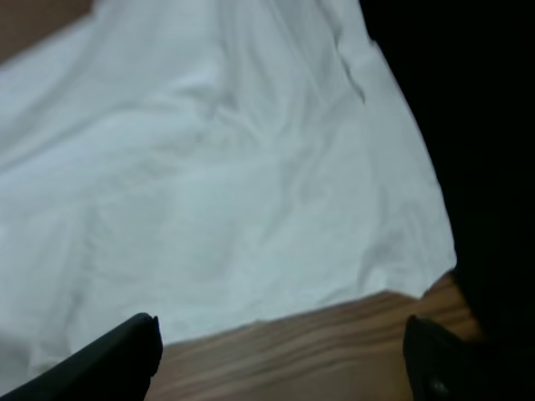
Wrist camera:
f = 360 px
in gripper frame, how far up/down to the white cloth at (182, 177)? down: 3.5 centimeters
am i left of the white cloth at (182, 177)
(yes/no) no
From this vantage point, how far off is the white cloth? 29.5 centimeters
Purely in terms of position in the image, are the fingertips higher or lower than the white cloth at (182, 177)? lower
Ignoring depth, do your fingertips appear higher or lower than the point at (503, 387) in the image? higher
